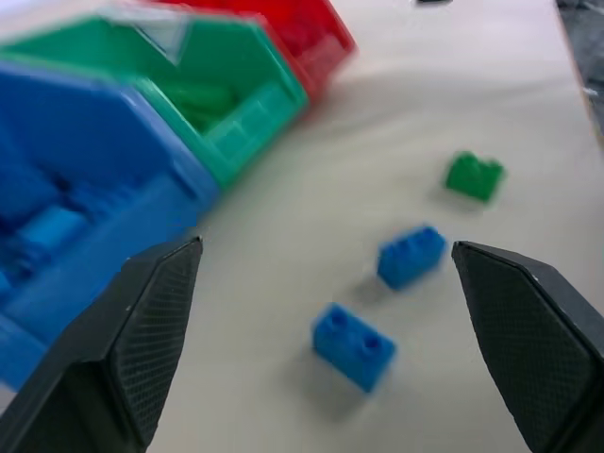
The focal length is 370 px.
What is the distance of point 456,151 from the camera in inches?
10.58

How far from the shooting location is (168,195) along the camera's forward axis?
0.180 m

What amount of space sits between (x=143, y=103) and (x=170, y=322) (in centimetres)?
14.5

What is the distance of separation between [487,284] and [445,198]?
6.12 inches

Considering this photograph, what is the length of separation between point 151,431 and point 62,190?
0.712ft

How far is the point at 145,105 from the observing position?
0.607ft

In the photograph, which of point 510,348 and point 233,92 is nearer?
point 510,348

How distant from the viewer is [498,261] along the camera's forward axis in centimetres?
8.1

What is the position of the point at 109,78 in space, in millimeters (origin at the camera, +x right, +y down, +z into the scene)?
(-100, -78, 192)

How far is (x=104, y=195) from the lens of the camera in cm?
22.1

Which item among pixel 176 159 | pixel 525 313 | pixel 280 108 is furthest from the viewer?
pixel 280 108

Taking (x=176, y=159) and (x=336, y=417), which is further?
(x=176, y=159)

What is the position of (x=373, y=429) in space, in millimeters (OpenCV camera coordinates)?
(26, 74, 135)

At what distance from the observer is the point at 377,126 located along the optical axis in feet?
0.974

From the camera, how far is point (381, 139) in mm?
283

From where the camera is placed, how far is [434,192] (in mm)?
236

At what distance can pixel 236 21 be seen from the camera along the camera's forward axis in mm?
268

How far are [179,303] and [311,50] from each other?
0.281 m

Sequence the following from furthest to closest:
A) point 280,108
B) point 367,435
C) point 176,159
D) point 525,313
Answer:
point 280,108, point 176,159, point 367,435, point 525,313

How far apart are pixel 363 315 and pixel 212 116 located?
0.192 m

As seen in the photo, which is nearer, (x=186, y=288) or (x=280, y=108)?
(x=186, y=288)

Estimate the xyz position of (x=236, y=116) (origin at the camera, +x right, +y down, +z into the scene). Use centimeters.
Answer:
(-4.0, -6.9, 23.0)

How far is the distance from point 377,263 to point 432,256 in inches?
1.10
